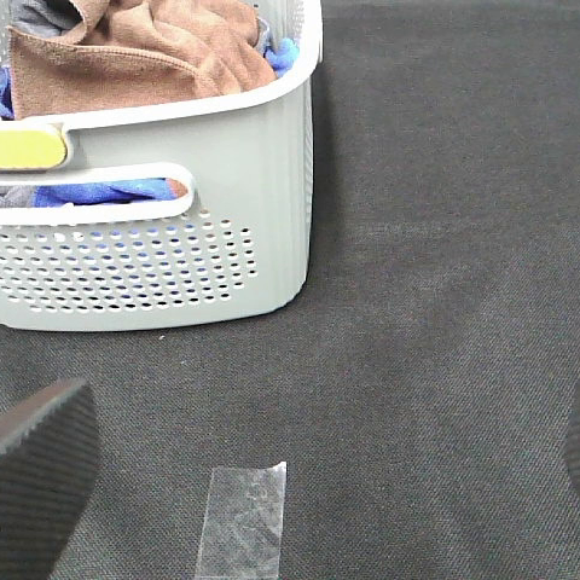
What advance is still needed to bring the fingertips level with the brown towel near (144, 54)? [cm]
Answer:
34.8 centimetres
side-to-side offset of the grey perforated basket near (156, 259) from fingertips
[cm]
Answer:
10.2 centimetres to the left
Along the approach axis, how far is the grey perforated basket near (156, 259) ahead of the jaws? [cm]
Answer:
23.4 centimetres
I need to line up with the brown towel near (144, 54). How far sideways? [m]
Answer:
0.128 metres to the left
